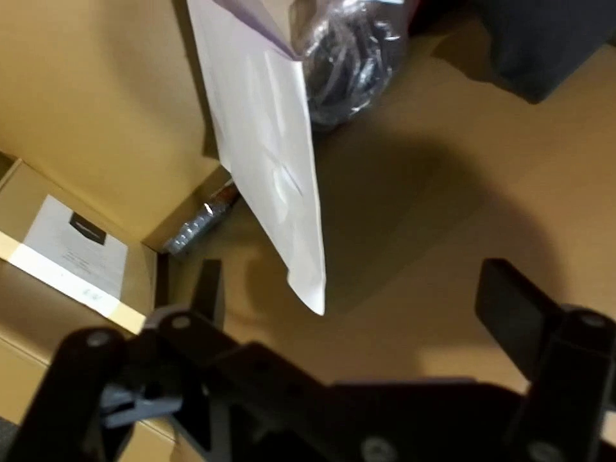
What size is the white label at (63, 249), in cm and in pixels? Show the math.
True size ≈ 12.5 cm
Edge pixels: (30, 229), (121, 284)
Size in the image = √((121 − 30)² + (284 − 229)²) = 106 px
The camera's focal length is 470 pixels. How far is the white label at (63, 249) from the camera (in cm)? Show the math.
Depth = focal length × true size ÷ size in the image = 470 × 12.5 ÷ 106 = 55.4 cm
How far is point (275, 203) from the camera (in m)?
0.44
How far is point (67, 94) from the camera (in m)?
0.58
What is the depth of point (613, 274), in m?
0.33
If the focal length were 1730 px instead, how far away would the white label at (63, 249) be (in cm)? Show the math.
Depth = focal length × true size ÷ size in the image = 1730 × 12.5 ÷ 106 = 204.0 cm
